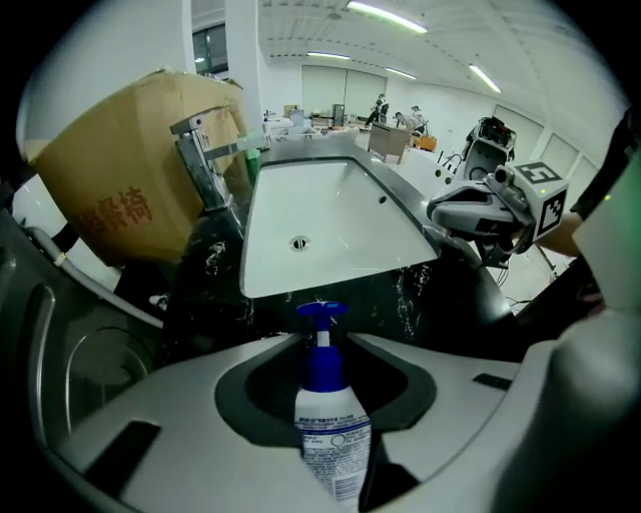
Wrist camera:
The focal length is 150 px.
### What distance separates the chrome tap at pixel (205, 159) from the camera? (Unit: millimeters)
Its depth is about 184 mm.

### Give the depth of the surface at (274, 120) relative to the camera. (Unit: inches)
About 33.8 in from the camera.

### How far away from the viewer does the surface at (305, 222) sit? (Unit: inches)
12.1 in.

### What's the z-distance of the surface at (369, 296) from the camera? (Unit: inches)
That's 6.6 in.

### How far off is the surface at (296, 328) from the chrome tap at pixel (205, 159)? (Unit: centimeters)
They're about 28.7 cm apart.

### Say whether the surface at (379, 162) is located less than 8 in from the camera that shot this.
No

